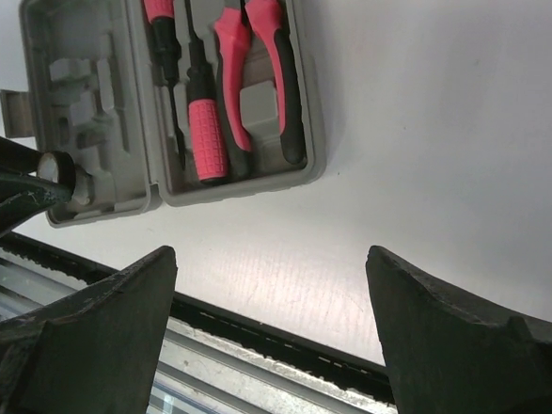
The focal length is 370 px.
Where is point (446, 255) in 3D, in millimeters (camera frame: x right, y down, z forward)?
(96, 27, 207)

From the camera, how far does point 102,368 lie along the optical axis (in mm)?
84

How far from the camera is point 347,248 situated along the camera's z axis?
23.0 centimetres

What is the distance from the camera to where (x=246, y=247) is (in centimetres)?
26.0

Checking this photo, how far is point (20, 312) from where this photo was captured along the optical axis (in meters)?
0.371

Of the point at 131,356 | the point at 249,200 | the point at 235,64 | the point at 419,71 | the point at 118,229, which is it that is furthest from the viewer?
the point at 118,229

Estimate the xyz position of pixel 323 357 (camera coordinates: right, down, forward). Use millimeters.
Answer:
(31, 99, 241)

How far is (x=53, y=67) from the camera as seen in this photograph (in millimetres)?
306

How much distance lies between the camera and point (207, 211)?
0.273 meters

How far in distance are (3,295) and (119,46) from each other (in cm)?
29.3

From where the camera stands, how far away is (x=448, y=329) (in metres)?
0.081

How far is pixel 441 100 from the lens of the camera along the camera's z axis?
8.05 inches

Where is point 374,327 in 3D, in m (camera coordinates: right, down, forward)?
(0.061, 0.075, 0.225)

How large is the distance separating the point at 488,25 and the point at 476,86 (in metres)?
0.031

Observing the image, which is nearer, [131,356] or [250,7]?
[131,356]

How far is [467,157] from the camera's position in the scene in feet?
0.657

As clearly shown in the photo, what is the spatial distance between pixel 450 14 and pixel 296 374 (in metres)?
0.239

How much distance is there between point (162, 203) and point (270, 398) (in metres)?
0.166

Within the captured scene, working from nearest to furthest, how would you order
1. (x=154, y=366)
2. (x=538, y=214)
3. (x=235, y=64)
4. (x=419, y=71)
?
(x=154, y=366)
(x=538, y=214)
(x=419, y=71)
(x=235, y=64)

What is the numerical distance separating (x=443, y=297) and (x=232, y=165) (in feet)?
0.555

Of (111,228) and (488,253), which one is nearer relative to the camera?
(488,253)

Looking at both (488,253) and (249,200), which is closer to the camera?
(488,253)

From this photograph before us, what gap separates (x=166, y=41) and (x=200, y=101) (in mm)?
55
